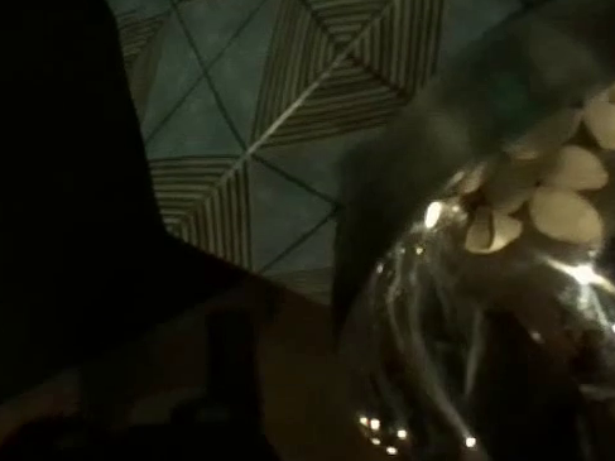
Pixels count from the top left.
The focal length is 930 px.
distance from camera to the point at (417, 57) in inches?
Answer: The distance between the camera and the point at (417, 57) comes out to 7.3 inches.
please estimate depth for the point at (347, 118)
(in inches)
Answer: In camera coordinates, the point at (347, 118) has a depth of 7.5 inches.
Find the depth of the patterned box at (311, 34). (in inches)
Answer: Seen from the camera, the patterned box at (311, 34) lies at a depth of 7.4 inches.
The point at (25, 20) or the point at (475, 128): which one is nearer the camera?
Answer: From the camera's viewpoint, the closer of the point at (25, 20) and the point at (475, 128) is the point at (475, 128).
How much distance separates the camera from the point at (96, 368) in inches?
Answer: The camera sees the point at (96, 368) at a depth of 16.7 inches.
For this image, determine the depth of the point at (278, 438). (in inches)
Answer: The point at (278, 438) sits 14.4 inches from the camera.
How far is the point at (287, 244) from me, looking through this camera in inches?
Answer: Relative to the camera, the point at (287, 244) sits at a depth of 8.3 inches.
